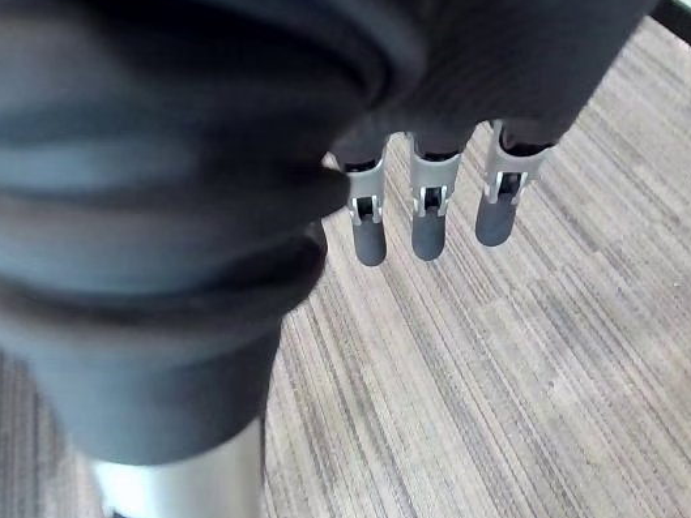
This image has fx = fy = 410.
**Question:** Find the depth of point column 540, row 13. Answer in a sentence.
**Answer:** Its depth is about 7.0 centimetres.

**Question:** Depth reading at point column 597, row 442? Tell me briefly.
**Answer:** Approximately 41.0 centimetres.

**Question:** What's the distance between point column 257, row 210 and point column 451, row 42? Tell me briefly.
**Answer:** ~4.4 centimetres

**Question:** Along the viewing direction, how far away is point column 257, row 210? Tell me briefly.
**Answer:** Somewhere near 6.7 centimetres.

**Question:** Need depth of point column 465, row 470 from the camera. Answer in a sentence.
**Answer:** Its depth is about 43.6 centimetres.

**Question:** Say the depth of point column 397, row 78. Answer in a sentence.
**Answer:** Point column 397, row 78 sits about 7.3 centimetres away.

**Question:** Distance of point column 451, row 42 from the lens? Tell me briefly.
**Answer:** Looks like 7.4 centimetres.

